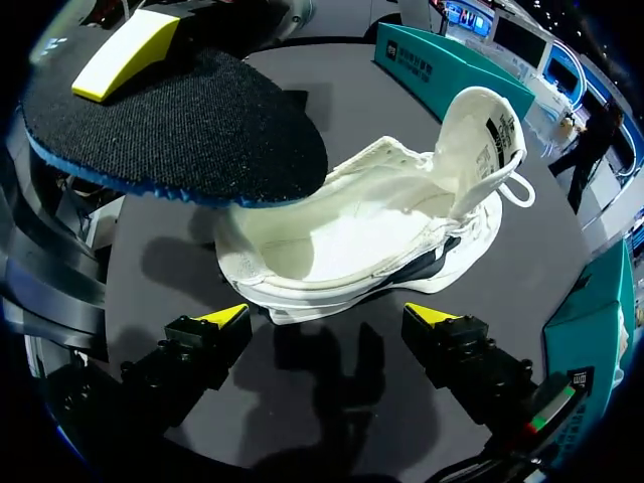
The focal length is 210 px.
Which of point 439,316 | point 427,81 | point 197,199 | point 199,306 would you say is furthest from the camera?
point 427,81

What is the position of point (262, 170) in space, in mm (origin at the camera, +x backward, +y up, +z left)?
(-64, 20, 21)

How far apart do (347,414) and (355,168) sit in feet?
0.683

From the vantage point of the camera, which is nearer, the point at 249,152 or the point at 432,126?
the point at 249,152

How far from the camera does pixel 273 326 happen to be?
0.594ft

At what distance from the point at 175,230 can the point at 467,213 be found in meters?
0.304

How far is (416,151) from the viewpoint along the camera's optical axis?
288 mm

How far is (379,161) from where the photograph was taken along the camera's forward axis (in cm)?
13.2

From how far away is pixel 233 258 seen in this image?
9.7 centimetres

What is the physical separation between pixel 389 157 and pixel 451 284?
0.156 metres

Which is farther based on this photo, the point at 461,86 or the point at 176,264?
the point at 461,86

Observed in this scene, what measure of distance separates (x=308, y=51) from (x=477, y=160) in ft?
2.389

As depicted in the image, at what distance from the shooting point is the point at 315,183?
0.271ft

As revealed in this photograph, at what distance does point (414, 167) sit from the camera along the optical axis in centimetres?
14.1

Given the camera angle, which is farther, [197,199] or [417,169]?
[417,169]

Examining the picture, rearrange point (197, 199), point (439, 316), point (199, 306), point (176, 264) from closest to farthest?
point (197, 199) → point (439, 316) → point (199, 306) → point (176, 264)

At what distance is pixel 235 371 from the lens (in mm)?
158

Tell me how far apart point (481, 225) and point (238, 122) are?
0.206 meters

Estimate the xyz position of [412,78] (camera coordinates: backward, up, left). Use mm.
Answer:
(-363, 344, -193)

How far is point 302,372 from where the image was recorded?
6.35 inches

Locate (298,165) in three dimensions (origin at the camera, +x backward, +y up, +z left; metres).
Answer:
(-0.077, 0.025, 0.011)

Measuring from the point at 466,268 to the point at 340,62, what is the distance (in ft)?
1.973

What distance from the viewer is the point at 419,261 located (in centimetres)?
12.8
